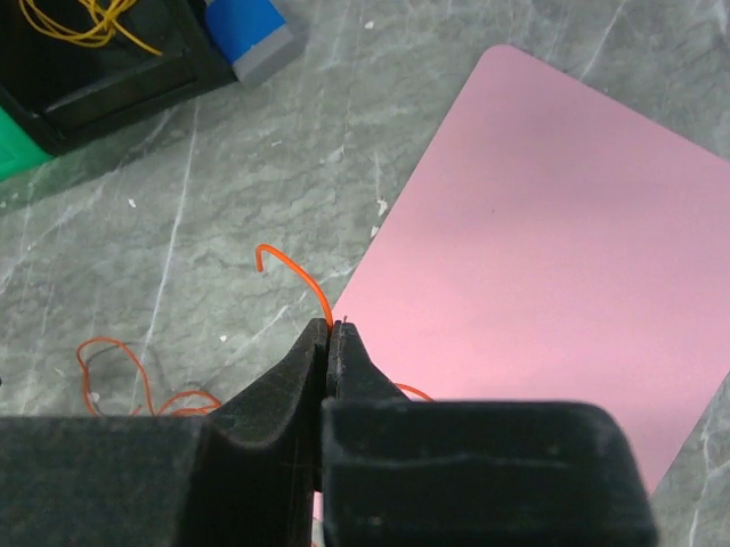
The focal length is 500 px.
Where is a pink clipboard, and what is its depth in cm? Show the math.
Position in the image: (584, 255)
Edges: (408, 181), (729, 369)
Apparent size = √((729 − 408)² + (369 − 181)²) = 372 px
Physical size ≈ 21.8 cm
Distance from the camera = focal length × physical size ÷ apparent size = 500 × 21.8 ÷ 372 = 29.3 cm
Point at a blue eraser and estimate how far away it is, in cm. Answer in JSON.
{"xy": [258, 45], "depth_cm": 29.6}
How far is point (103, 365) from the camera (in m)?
0.326
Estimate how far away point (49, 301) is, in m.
0.331
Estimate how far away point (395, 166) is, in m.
0.308
